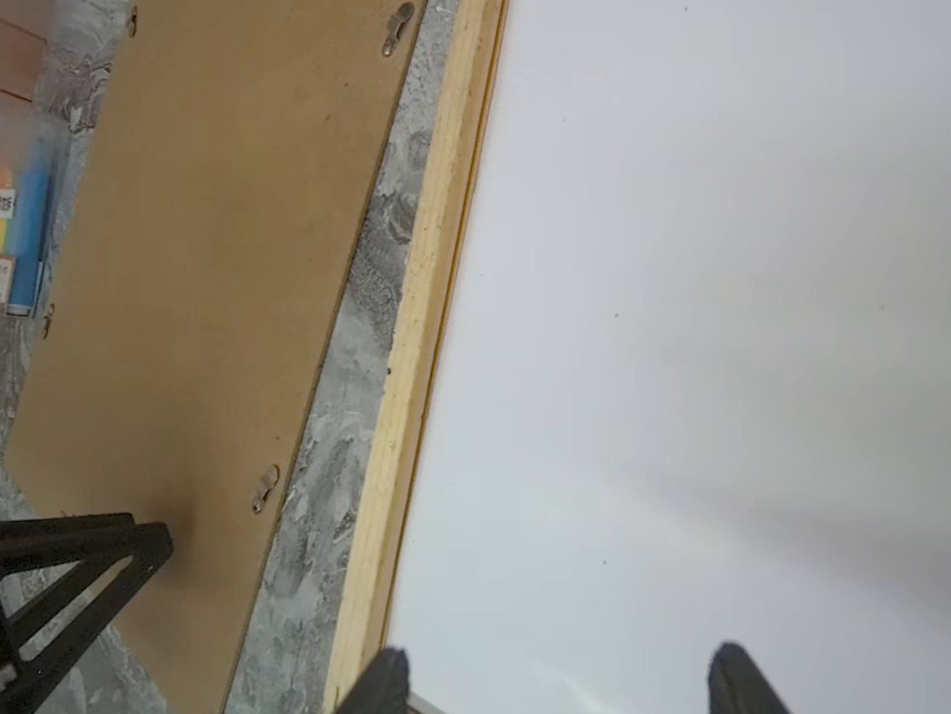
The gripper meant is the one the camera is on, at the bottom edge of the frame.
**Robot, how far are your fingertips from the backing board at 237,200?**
30 cm

